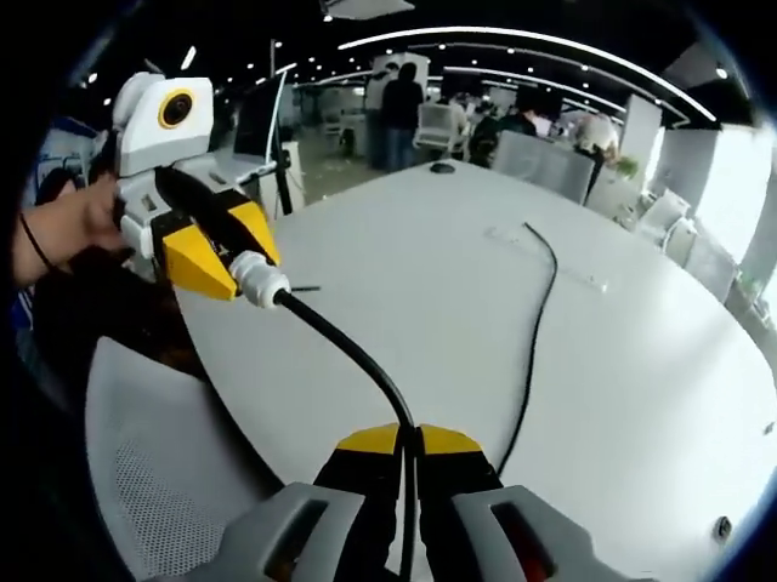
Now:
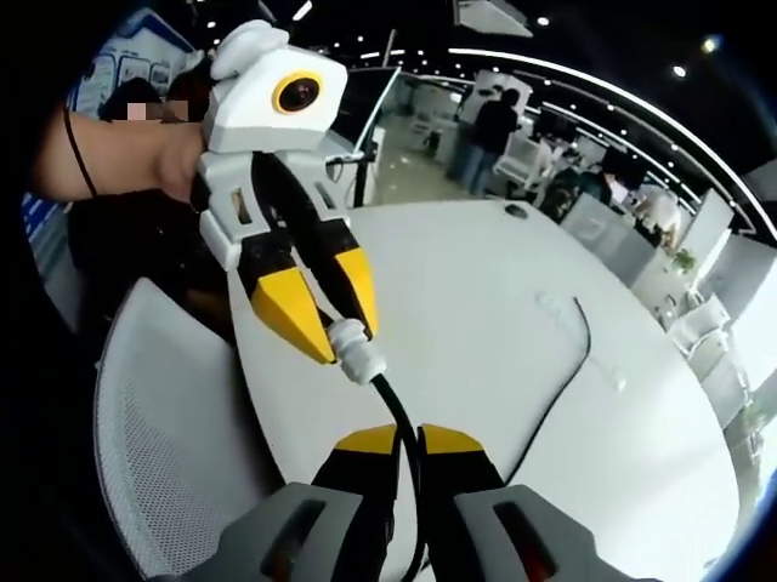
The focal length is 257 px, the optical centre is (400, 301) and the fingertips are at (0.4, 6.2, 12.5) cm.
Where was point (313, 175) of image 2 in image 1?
[206, 169]
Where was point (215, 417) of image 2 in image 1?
[205, 449]
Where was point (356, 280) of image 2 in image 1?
[250, 223]
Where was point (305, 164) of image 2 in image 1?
[198, 164]
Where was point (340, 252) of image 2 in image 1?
[232, 208]
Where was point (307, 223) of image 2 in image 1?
[203, 198]
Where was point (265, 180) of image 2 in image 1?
[166, 183]
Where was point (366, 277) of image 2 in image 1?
[260, 216]
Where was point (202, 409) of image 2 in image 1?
[190, 444]
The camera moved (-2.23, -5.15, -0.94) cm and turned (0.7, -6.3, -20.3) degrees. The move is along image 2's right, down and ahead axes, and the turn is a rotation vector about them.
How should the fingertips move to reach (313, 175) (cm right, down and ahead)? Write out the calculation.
Match in image 1: (206, 169)
Lens distortion: too large to triangulate
Depth by eye ~ 14.3 cm
Right of the camera ~ -5.5 cm
Down from the camera ~ -8.1 cm
From the fingertips = (right, down, depth) - fingertips = (-5.5, -8.1, 14.3) - (0.4, 6.2, 12.5) = (-5.9, -14.3, 1.8) cm
Between the fingers? no
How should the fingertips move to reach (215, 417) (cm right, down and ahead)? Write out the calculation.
Match in image 1: (205, 449)
Lens distortion: too large to triangulate
Depth by eye ~ 22.9 cm
Right of the camera ~ -22.6 cm
Down from the camera ~ 14.2 cm
From the fingertips = (right, down, depth) - fingertips = (-22.6, 14.2, 22.9) - (0.4, 6.2, 12.5) = (-23.0, 8.0, 10.4) cm
Between the fingers? no
